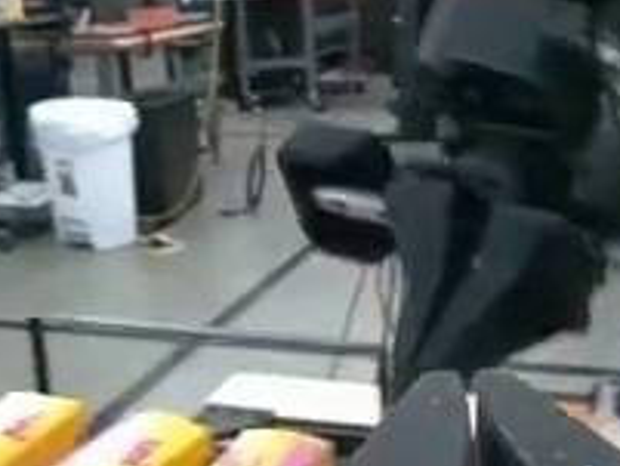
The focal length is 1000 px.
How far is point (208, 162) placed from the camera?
206.41 inches

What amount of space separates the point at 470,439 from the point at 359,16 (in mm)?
5437

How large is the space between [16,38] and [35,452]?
419.9 cm

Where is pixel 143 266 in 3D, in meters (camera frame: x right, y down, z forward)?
(-0.657, 0.136, 4.036)

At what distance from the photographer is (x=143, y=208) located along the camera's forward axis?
4.654 meters

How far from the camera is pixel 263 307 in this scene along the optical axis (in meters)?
3.555

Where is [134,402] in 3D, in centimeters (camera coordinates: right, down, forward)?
(-50.5, 49.2, 293.3)

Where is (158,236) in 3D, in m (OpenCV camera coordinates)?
(-0.658, 0.014, 4.462)

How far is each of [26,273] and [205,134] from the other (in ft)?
4.661

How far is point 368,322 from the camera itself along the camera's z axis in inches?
133.80

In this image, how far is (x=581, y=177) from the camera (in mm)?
347

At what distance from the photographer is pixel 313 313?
3.488 m

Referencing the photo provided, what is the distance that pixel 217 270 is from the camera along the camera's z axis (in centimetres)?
395.0

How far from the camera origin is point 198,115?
502.8cm

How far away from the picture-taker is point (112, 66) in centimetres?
502.0
